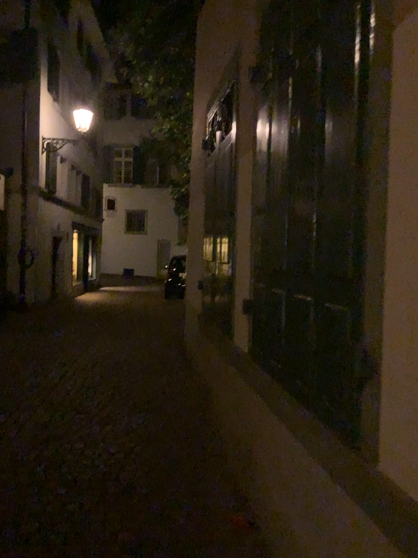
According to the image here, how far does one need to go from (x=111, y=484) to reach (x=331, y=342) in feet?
6.56

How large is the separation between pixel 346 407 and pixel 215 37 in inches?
156

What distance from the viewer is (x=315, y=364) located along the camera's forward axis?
1917 millimetres

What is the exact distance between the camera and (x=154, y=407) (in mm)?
4473

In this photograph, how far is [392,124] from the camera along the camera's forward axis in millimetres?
1366

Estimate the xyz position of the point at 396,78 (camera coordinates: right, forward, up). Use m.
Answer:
(0.54, 1.33, 0.56)

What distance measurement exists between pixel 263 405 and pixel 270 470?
33cm

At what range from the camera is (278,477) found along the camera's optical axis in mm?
2279

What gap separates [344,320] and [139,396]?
3503mm

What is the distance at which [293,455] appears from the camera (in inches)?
82.5

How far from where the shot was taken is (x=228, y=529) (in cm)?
255

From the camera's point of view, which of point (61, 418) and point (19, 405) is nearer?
point (61, 418)

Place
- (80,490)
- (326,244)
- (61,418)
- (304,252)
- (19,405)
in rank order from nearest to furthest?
(326,244), (304,252), (80,490), (61,418), (19,405)

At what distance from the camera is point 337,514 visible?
1646 mm

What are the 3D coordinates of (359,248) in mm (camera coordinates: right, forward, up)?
(511, 1568, 82)

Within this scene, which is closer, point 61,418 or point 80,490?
point 80,490

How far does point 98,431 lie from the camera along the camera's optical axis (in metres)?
3.86

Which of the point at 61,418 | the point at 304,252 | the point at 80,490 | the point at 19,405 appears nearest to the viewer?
the point at 304,252

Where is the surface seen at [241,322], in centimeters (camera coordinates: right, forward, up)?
(23, 317, -34)

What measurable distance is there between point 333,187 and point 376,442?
0.92 metres

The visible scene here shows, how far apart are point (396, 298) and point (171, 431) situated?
2.96 m

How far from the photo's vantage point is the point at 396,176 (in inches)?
53.1
